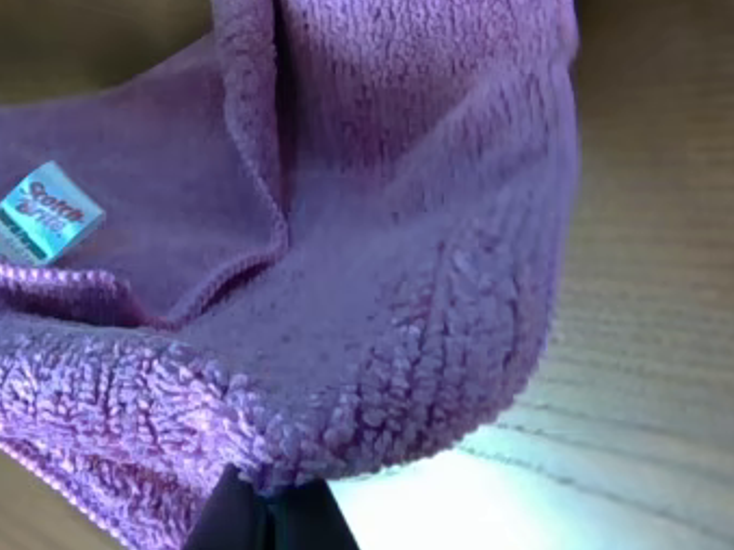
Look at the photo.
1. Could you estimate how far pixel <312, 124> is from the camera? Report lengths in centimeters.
Approximately 23.1 cm.
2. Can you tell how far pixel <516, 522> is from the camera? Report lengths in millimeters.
Estimated at 228 mm.
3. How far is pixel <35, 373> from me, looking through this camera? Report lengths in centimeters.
About 11.8 cm from the camera.
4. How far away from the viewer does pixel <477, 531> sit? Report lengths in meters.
Roughly 0.233 m.
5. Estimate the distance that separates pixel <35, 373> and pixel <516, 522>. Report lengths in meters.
Roughly 0.162 m.
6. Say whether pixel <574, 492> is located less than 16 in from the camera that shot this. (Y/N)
Y
